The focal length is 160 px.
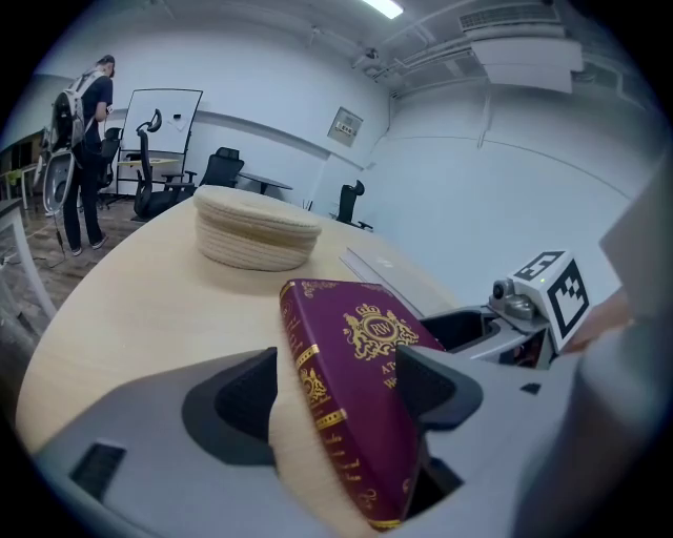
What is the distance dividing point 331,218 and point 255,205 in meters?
2.79

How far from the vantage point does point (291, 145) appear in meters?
2.00

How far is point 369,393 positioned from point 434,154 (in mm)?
2302

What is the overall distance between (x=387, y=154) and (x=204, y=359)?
2.92 metres

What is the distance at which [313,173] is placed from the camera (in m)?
2.38

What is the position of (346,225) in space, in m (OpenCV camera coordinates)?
(0.051, -0.247, 0.858)

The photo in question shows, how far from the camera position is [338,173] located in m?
2.46

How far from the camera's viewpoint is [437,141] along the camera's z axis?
4.612 ft

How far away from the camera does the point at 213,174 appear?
5.228ft

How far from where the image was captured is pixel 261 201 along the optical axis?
259 mm

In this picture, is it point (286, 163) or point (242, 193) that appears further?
point (286, 163)

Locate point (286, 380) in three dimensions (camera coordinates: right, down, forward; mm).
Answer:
(-44, 96, 115)

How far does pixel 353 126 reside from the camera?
6.647 ft

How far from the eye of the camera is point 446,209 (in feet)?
4.50

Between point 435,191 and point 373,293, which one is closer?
point 373,293

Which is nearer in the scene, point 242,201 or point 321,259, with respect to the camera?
point 242,201

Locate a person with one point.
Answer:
(85, 147)

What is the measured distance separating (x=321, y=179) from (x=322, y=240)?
2.43 meters
